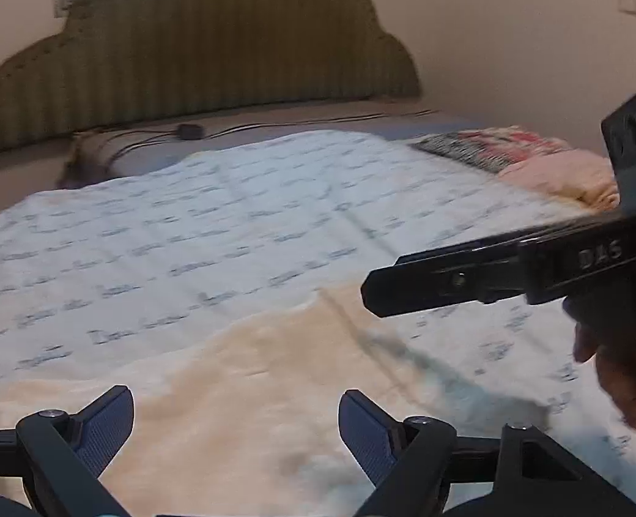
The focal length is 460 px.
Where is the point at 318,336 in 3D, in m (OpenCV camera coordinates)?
(0.001, 0.050, 0.294)

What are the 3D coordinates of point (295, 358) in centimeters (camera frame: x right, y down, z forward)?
(-1.3, 6.1, 27.6)

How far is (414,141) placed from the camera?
4.066 ft

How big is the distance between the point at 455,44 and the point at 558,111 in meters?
0.63

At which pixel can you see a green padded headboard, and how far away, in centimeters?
[188,55], 139.9 centimeters

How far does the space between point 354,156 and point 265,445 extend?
65.0 centimetres

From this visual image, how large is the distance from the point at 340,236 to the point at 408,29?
203.3cm

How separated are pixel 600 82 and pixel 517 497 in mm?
2174

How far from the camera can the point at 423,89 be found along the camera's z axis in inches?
92.77

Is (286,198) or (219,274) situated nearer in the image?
(219,274)

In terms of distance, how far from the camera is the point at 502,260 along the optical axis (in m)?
0.17

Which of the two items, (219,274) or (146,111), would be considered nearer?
(219,274)

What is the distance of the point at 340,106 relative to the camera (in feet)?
6.09

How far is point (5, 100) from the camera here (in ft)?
3.47

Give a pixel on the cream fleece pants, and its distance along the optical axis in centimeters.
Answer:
(250, 392), 25.2 centimeters

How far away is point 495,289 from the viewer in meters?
0.17

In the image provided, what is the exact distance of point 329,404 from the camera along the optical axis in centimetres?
25.3

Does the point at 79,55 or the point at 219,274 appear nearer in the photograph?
the point at 219,274

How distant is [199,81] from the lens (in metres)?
1.46
